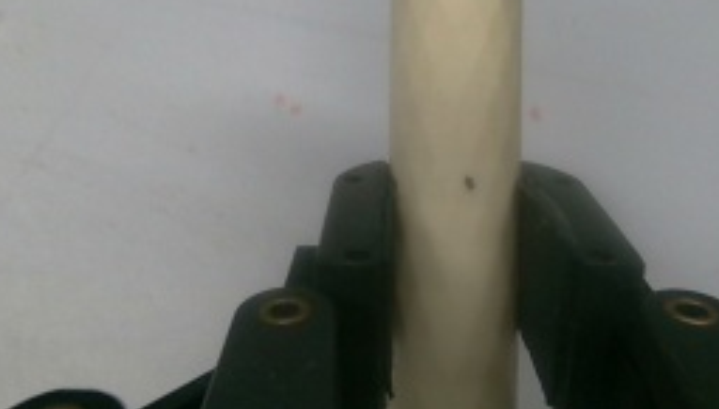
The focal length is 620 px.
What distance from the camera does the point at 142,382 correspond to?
0.147 metres

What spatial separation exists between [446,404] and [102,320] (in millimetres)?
99

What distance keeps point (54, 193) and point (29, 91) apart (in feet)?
0.130

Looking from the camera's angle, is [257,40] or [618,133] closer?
[618,133]

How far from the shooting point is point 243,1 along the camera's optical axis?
20.6 cm

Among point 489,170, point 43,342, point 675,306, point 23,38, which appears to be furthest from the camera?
point 23,38

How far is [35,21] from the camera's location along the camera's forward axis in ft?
0.678

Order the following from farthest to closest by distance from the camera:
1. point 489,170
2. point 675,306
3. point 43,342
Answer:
1. point 43,342
2. point 489,170
3. point 675,306

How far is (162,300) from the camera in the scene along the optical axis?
0.157m

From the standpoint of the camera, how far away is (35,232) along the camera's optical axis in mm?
168

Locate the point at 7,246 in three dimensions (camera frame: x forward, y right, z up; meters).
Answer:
(0.167, -0.092, -0.011)

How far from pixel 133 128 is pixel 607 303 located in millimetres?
149

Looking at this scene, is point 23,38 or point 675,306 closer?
point 675,306

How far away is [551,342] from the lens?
8.1cm

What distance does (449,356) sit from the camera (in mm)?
91

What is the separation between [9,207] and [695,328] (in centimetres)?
17.0

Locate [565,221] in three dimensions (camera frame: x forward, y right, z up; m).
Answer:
(0.083, 0.029, -0.002)

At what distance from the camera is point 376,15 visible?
0.200 meters

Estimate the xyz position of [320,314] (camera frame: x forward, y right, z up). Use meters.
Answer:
(0.072, -0.004, -0.013)

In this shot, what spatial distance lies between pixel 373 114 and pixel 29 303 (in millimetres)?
103

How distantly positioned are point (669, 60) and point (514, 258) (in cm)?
12.7

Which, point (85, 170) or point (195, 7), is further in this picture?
point (195, 7)

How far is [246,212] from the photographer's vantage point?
16.7 centimetres
